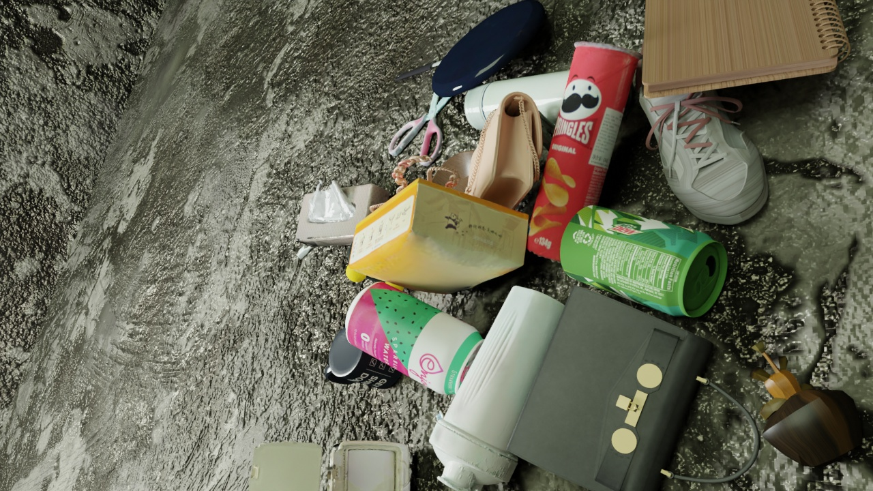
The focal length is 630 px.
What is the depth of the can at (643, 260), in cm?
62.4
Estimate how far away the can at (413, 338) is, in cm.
76.3
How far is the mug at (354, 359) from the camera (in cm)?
86.5
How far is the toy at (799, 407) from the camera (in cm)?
49.7
